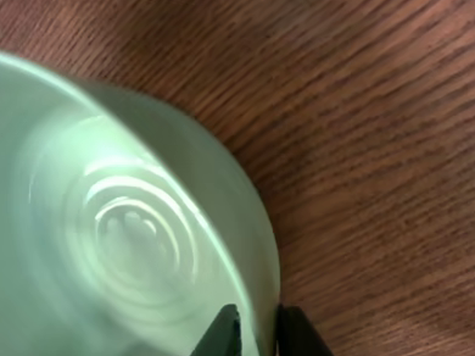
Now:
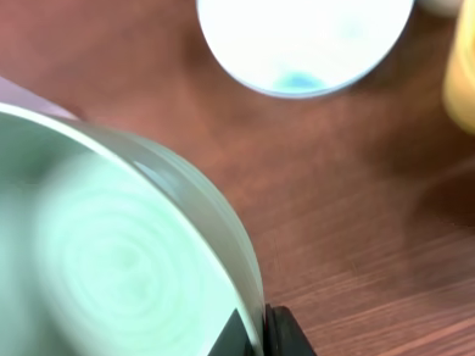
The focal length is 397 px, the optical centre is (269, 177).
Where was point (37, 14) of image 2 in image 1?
out of view
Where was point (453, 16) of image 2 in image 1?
out of view
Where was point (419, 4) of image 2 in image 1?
out of view
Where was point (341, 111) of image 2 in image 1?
out of view
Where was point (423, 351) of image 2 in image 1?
out of view
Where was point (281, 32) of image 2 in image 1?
out of view
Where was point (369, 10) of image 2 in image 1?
out of view
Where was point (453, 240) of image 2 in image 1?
out of view
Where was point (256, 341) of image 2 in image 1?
on the gripper
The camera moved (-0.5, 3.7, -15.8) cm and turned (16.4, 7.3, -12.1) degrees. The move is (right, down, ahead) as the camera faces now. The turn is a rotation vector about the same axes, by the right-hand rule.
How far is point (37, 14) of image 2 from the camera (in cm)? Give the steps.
Match in image 1: out of view, so can't triangulate
Depth ≈ 31.1 cm
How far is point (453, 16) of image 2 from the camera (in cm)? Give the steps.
Match in image 1: out of view, so can't triangulate
Depth ≈ 24.2 cm
